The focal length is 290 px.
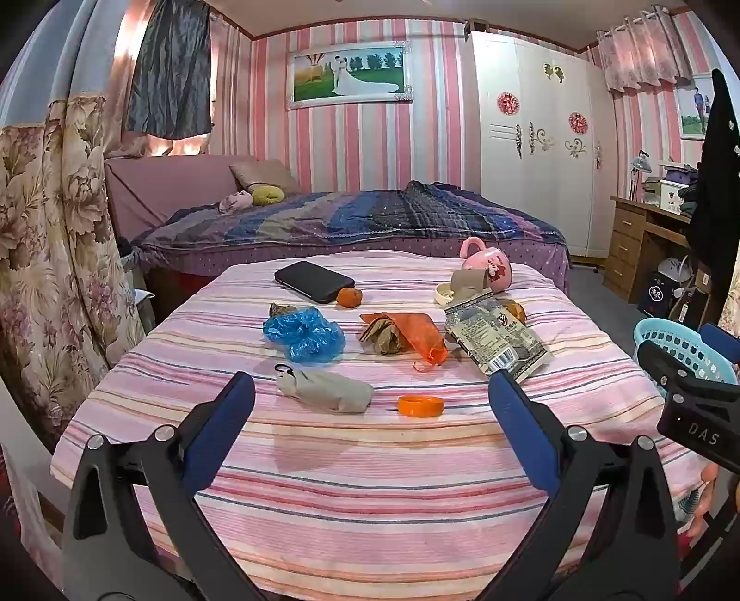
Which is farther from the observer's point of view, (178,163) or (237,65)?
(237,65)

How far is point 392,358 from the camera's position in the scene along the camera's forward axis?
31.9cm

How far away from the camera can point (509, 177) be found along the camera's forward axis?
2087mm

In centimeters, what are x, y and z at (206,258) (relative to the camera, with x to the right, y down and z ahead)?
(-72.1, -16.0, 110.6)

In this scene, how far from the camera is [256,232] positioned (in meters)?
1.113

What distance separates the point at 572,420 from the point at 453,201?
1.602 m

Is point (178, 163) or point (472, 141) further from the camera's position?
point (472, 141)

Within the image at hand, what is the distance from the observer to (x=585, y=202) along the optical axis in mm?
2040

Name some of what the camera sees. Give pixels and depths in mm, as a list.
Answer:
- orange wrapper (418, 334): 313 mm
- pink striped table (370, 485): 172 mm
- orange lid (418, 406): 222 mm
- grey-green snack packet (498, 338): 292 mm
- pink mug (491, 271): 433 mm
- folded beige cloth (325, 389): 246 mm

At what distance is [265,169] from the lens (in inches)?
99.64

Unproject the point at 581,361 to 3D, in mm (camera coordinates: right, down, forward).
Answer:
(261, 82, 275)

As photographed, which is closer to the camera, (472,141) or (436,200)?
(436,200)

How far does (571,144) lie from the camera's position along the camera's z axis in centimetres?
186.8

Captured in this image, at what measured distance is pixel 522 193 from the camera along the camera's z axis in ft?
6.978

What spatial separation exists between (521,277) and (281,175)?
2.724 meters

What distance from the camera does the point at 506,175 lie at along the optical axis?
208.7cm

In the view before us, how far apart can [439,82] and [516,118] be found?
38.34 inches

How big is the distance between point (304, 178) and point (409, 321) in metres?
2.950
